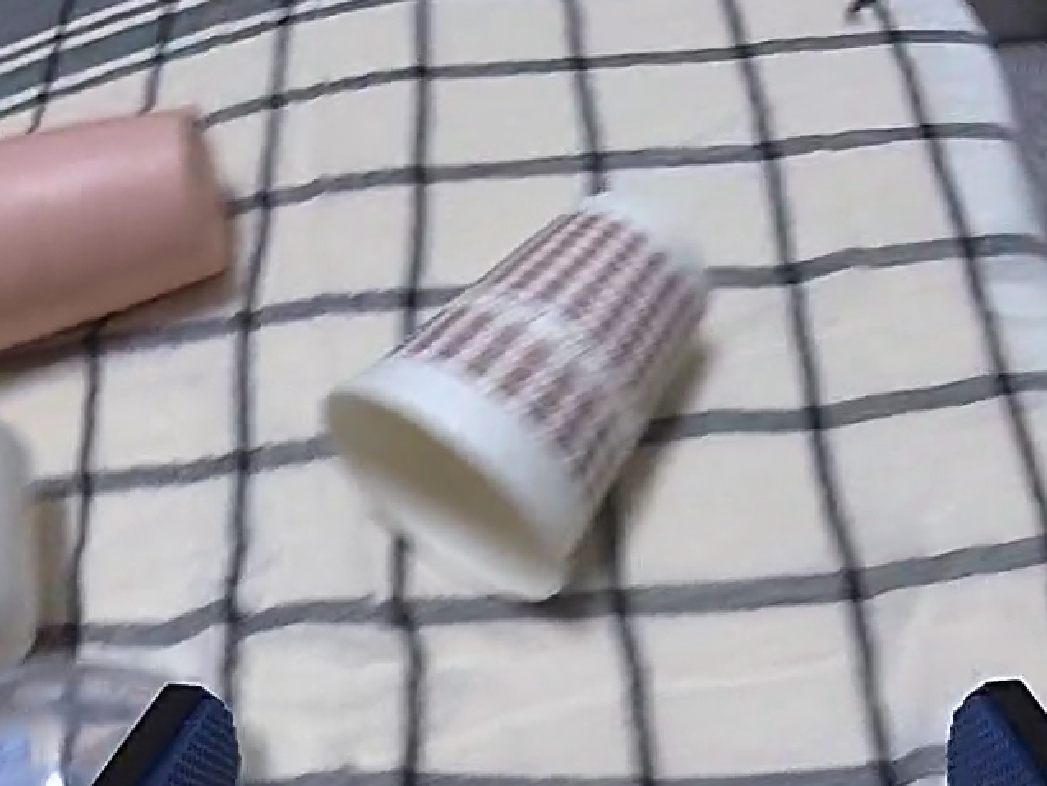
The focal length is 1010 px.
Would the paper cup at [498, 425] make it through a 10 cm-wide passage? (yes/no)

yes

What's the end-to-end length of the paper cup at [498, 425]? (Unit: centimeters) Round it. Number only.

11

Give me the range from the camera to the paper cup at [498, 425]. (Unit: centimeters) Round it. Number only.

22

